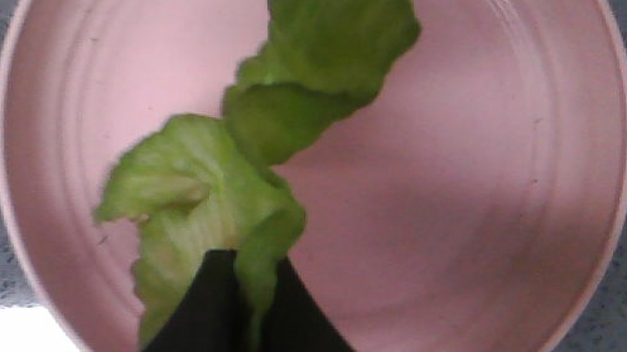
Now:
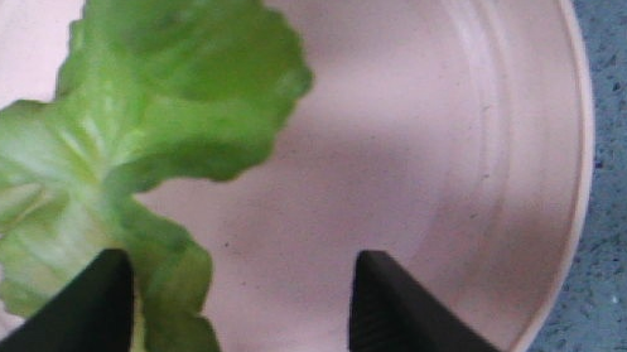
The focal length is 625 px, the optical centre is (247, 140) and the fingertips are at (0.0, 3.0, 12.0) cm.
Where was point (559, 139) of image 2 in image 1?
[603, 151]
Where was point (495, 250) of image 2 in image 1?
[540, 246]
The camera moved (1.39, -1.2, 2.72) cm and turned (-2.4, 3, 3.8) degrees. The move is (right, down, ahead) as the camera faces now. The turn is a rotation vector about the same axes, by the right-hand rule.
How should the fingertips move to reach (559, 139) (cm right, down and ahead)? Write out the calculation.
Same point in image 1: (603, 151)
Lens distortion: small
Corrected for the turn = (603, 151) rotated by (2.4, -3, -3.8) degrees = (560, 103)
Shift in y = 103 - 139 = -36 px
Pixels from centre = 103 - 140 = -37 px
Depth = (focal length * move down - pixels from centre * move ahead) / shift = (625 * (-1.2) - (-37) * 2.72) / (-36) = (-750 - (-100.64)) / (-36) = -649.36 / (-36) = 18.0 cm
Right of the camera = (x - centre x) * depth / focal length = (559 - 247) * 18.0 / 625 = 9.0 cm
Down from the camera = (y - centre y) * depth / focal length = (139 - 140) * 18.0 / 625 = 0.0 cm
Offset = (right, down, depth) - fingertips = (9.0, 0.0, 18.0) - (0.0, 3.0, 12.0) = (9.0, -3.0, 6.0) cm
Between the fingers? no
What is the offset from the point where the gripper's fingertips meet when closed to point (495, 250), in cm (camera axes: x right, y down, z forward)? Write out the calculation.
Same point in image 1: (540, 246)
Lens distortion: small
Corrected for the turn = (540, 246) rotated by (2.4, -3, -3.8) degrees = (505, 199)
Shift in y = 199 - 250 = -51 px
Pixels from centre = 199 - 140 = 59 px
Depth = (focal length * move down - pixels from centre * move ahead) / shift = (625 * (-1.2) - 59 * 2.72) / (-51) = (-750 - 160.48) / (-51) = -910.48 / (-51) = 17.9 cm
Right of the camera = (x - centre x) * depth / focal length = (495 - 247) * 17.9 / 625 = 7.1 cm
Down from the camera = (y - centre y) * depth / focal length = (250 - 140) * 17.9 / 625 = 3.2 cm
Offset = (right, down, depth) - fingertips = (7.1, 3.2, 17.9) - (0.0, 3.0, 12.0) = (7.1, 0.2, 5.9) cm
Between the fingers? no
